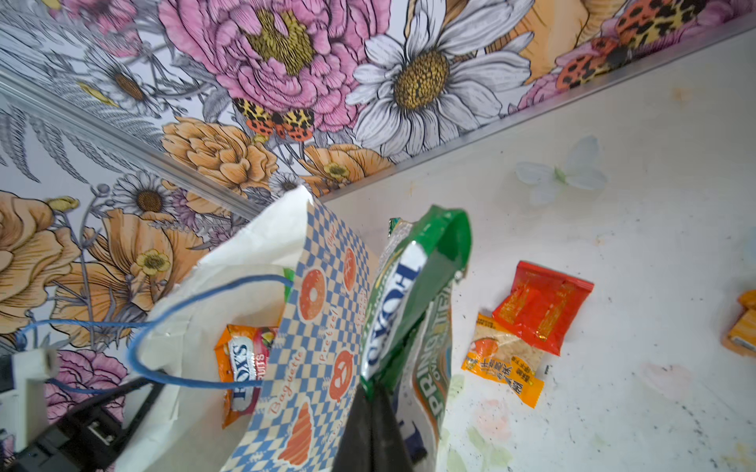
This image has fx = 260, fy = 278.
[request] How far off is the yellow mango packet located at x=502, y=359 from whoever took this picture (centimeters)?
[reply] 33.7 centimeters
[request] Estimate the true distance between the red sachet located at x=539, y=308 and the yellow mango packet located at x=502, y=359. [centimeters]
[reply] 7.5 centimeters
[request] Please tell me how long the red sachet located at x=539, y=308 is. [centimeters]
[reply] 9.8 centimeters
